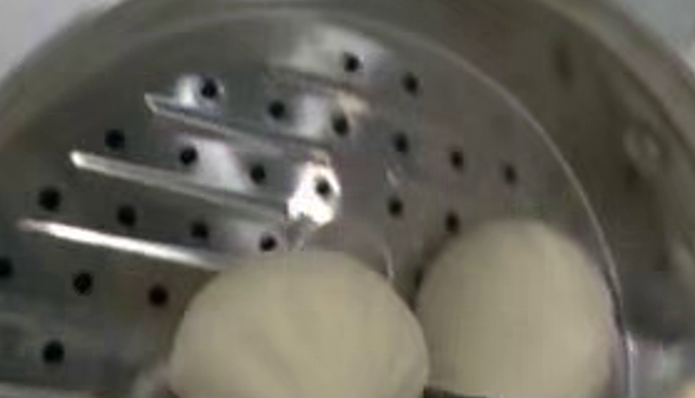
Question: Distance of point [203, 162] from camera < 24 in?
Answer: Yes.

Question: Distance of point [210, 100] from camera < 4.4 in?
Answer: No.

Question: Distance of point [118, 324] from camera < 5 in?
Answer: No.

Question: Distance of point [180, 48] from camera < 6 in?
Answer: No.

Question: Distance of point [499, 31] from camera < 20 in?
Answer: Yes.

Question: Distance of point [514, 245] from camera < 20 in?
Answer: Yes.

